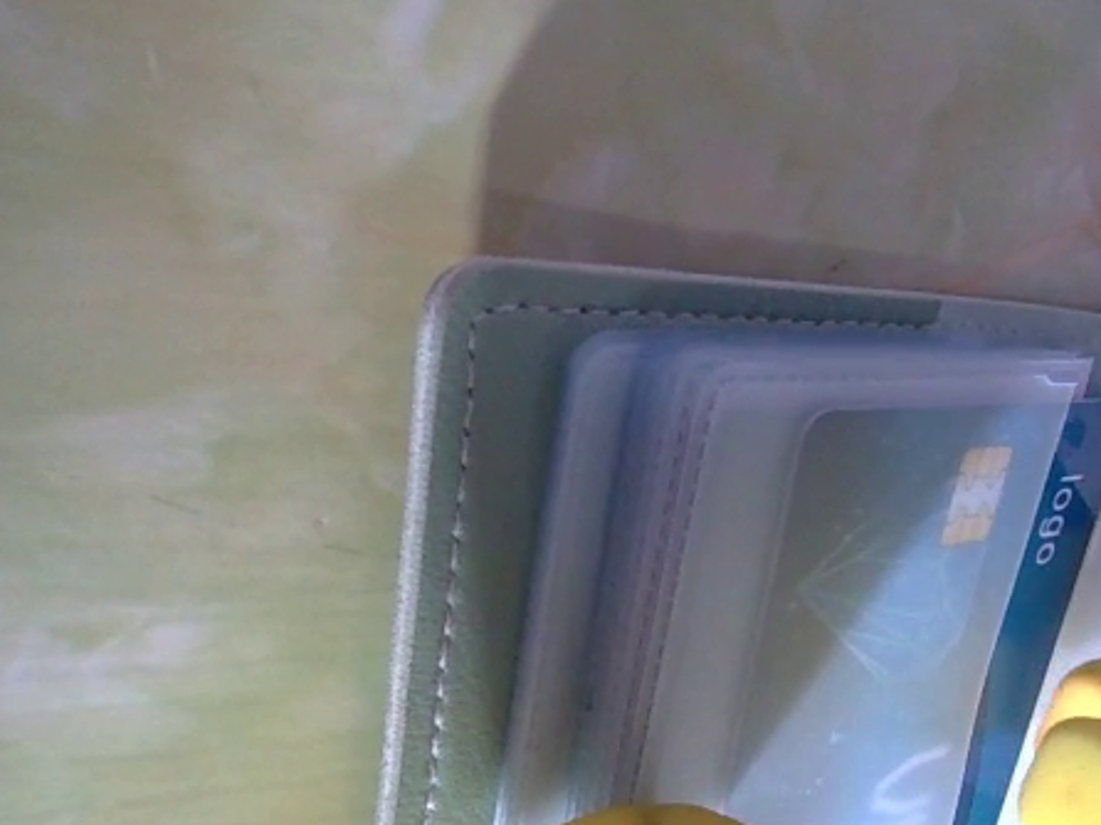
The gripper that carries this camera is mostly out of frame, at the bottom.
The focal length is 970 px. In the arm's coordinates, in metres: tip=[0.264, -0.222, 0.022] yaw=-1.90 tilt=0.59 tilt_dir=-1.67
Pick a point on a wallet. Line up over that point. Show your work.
Wallet: at (768, 552)
Where the gripper would land: (650, 794)
Error right in the image ≈ 0.009 m
Error up in the image ≈ 0.026 m
Image right, in the arm's axes = (cos(yaw), sin(yaw)) = (cos(-1.90), sin(-1.90)) = (-0.323, -0.946)
Image up, in the arm's axes = (-sin(yaw), cos(yaw)) = (0.946, -0.323)
Move = error right × image right + error up × image up = 0.009 × (-0.323, -0.946) + 0.026 × (0.946, -0.323) = (0.022, -0.017) m
Target = tip + move = (0.264, -0.222) + (0.022, -0.017) = (0.286, -0.239) m
Length of the move = √(0.022² + (-0.017)²) = 0.028 m
Lined up before moving (within 0.02 m)? 0.028 ≥ 0.02, so no
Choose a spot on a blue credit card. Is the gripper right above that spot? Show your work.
Blue credit card: at (1097, 423)
Where the gripper would land: (650, 794)
Error right in the image ≈ 0.062 m
Error up in the image ≈ 0.029 m
Image right, in the arm's axes = (cos(yaw), sin(yaw)) = (cos(-1.90), sin(-1.90)) = (-0.323, -0.946)
Image up, in the arm's axes = (-sin(yaw), cos(yaw)) = (0.946, -0.323)
Move = error right × image right + error up × image up = 0.062 × (-0.323, -0.946) + 0.029 × (0.946, -0.323) = (0.007, -0.068) m
Target = tip + move = (0.264, -0.222) + (0.007, -0.068) = (0.271, -0.290) m
Length of the move = √(0.007² + (-0.068)²) = 0.068 m
Lined up (within 0.02 m)? 0.068 ≥ 0.02, so no
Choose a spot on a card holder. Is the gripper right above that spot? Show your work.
Card holder: at (504, 332)
Where the gripper would land: (650, 794)
Error right in the image ≈ -0.012 m
Error up in the image ≈ 0.047 m
Image right, in the arm's axes = (cos(yaw), sin(yaw)) = (cos(-1.90), sin(-1.90)) = (-0.323, -0.946)
Image up, in the arm's axes = (-sin(yaw), cos(yaw)) = (0.946, -0.323)
Move = error right × image right + error up × image up = -0.012 × (-0.323, -0.946) + 0.047 × (0.946, -0.323) = (0.048, -0.004) m
Target = tip + move = (0.264, -0.222) + (0.048, -0.004) = (0.312, -0.226) m
Length of the move = √(0.048² + (-0.004)²) = 0.048 m
Lined up (within 0.02 m)? 0.048 ≥ 0.02, so no
